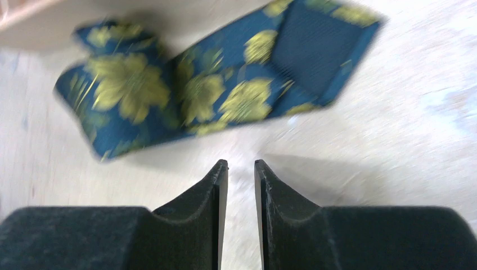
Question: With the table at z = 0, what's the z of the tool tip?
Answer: approx. 0.9 inches

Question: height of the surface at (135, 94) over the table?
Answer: approx. 1.8 inches

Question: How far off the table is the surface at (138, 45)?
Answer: approx. 1.3 inches

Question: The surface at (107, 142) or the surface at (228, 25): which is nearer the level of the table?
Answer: the surface at (228, 25)

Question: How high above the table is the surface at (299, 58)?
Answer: approx. 0.0 inches

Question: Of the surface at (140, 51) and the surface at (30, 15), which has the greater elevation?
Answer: the surface at (30, 15)

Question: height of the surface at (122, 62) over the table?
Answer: approx. 1.8 inches

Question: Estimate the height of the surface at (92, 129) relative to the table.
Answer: approx. 2.4 inches

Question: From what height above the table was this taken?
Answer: approx. 6.0 inches

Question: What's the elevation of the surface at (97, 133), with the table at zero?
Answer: approx. 2.4 inches

